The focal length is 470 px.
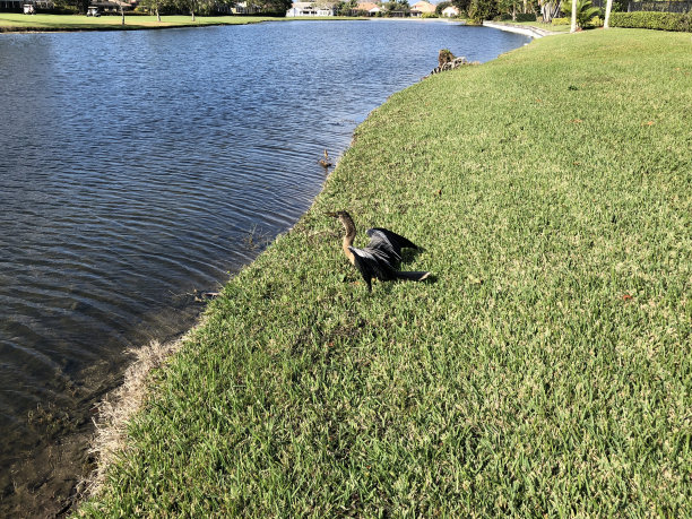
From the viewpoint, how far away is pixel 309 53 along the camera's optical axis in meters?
40.7

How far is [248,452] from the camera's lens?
3143 mm

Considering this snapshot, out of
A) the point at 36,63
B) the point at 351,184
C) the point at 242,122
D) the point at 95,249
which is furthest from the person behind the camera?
the point at 36,63

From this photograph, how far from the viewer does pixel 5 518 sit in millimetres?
3193

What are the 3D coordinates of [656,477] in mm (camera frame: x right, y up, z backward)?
(1797, -1264, -2744)

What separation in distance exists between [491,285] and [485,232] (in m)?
1.30

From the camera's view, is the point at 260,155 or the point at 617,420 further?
the point at 260,155

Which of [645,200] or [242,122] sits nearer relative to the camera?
[645,200]

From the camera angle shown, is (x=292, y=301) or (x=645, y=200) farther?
(x=645, y=200)

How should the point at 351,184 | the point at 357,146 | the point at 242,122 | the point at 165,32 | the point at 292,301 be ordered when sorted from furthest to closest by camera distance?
the point at 165,32 → the point at 242,122 → the point at 357,146 → the point at 351,184 → the point at 292,301

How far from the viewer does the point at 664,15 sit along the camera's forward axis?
122 ft

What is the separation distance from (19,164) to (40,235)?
15.1 ft

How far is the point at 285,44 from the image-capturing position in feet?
165

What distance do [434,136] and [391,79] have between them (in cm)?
1646

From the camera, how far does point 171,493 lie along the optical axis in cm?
292

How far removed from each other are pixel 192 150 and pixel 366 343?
10223 millimetres

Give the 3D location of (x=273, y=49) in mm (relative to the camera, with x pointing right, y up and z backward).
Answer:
(-6882, 19847, -44719)

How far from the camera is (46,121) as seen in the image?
592 inches

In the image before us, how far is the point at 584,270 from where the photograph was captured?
4.84 metres

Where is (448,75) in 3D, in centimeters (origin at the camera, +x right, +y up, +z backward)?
(478, 861, -2212)

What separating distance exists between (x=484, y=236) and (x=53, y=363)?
4.91 m

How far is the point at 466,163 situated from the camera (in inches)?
342

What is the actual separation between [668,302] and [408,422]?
2716mm
